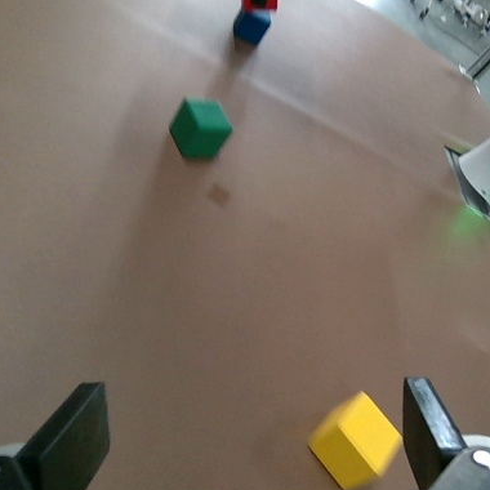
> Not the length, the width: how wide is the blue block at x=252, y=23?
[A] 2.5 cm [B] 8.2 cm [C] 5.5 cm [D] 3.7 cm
C
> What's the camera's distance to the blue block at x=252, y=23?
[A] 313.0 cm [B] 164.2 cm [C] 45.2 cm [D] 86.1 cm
D
